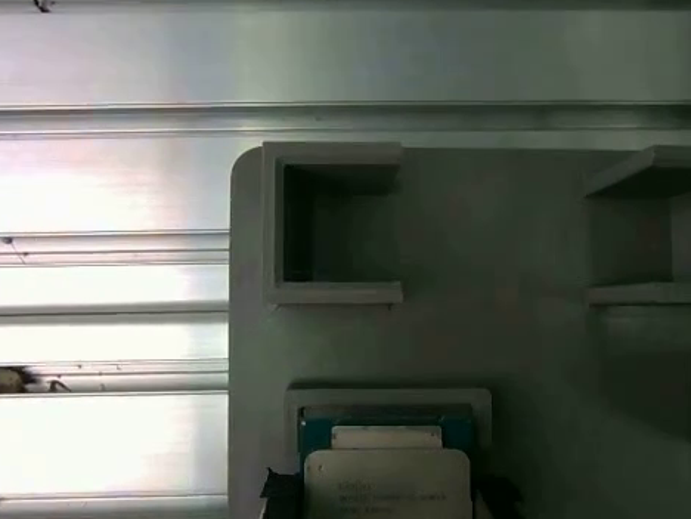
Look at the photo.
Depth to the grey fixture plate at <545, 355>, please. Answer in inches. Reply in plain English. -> Close to 6.9 in.
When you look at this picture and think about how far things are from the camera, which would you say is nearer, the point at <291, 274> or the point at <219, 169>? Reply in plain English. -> The closer one is the point at <291, 274>.
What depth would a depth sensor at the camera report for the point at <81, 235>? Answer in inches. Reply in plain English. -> I'd say 7.2 in.
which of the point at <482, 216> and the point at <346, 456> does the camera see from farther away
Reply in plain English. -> The farther one is the point at <482, 216>.
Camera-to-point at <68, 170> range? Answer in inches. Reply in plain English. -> 7.2 in or so.
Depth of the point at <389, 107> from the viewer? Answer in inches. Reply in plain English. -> 7.3 in from the camera.
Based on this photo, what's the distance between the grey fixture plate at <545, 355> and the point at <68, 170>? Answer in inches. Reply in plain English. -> The distance is about 6.2 in.
